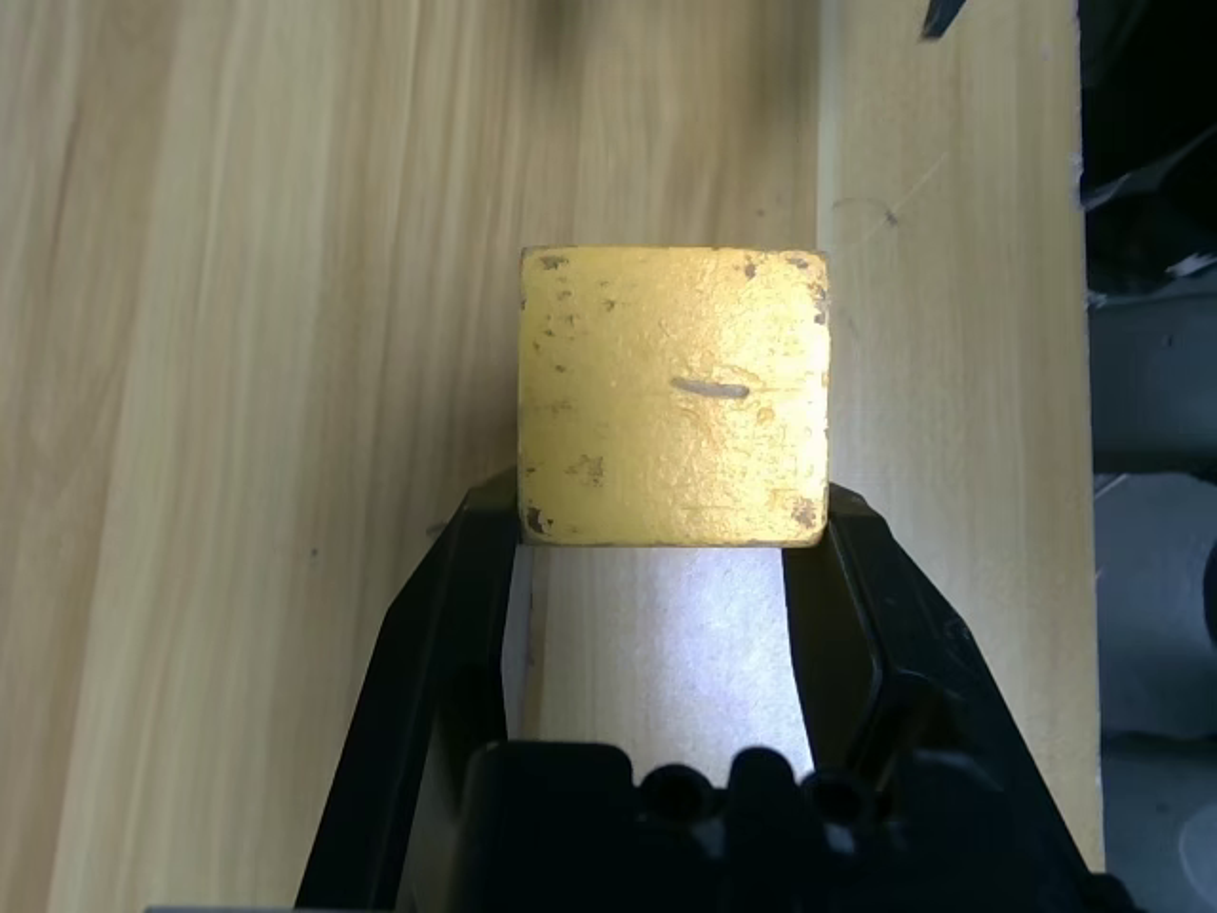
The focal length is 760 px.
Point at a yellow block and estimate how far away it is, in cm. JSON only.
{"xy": [674, 362], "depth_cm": 9.9}
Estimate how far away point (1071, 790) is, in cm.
22.1
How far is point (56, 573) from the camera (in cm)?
22.2
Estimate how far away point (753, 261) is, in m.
0.101
